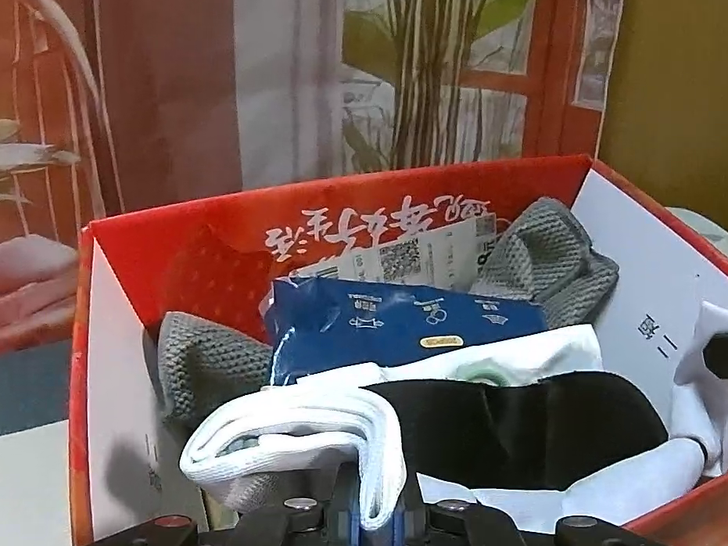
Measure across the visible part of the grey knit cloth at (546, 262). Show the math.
Physical size ≈ 7.5 cm
Edge pixels: (498, 238), (611, 295)
Size in pixels = sqrt((611 - 498)^2 + (295 - 238)^2) = 127 px
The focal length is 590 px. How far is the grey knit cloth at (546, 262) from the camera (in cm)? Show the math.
Distance from the camera = focal length * physical size / size in pixels = 590 * 7.5 / 127 = 34.8 cm
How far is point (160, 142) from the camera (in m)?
0.444
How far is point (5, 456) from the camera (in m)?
0.296
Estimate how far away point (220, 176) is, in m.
0.487
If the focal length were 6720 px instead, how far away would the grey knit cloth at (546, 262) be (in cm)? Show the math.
Distance from the camera = focal length * physical size / size in pixels = 6720 * 7.5 / 127 = 396.9 cm
